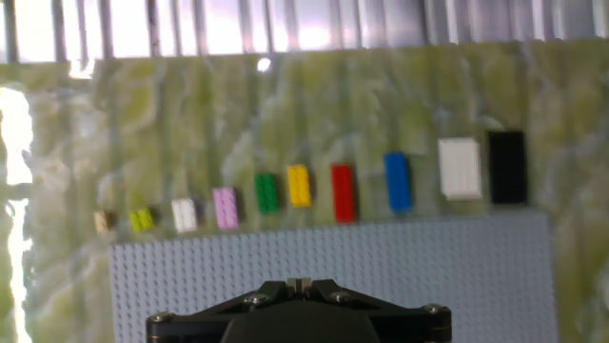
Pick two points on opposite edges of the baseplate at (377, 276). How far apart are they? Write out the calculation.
Actual size ≈ 37.9 cm
Edges: (111, 276), (552, 276)
Size in pixels = 552 − 111 = 441 px
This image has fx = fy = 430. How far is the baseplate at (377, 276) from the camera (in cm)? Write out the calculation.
Depth = focal length × actual size ÷ size in pixels = 430 × 37.9 ÷ 441 = 37.0 cm
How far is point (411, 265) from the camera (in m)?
0.373
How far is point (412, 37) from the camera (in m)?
0.381
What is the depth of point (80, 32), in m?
0.368
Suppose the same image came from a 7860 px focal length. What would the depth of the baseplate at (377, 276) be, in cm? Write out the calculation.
Depth = focal length × actual size ÷ size in pixels = 7860 × 37.9 ÷ 441 = 675.5 cm
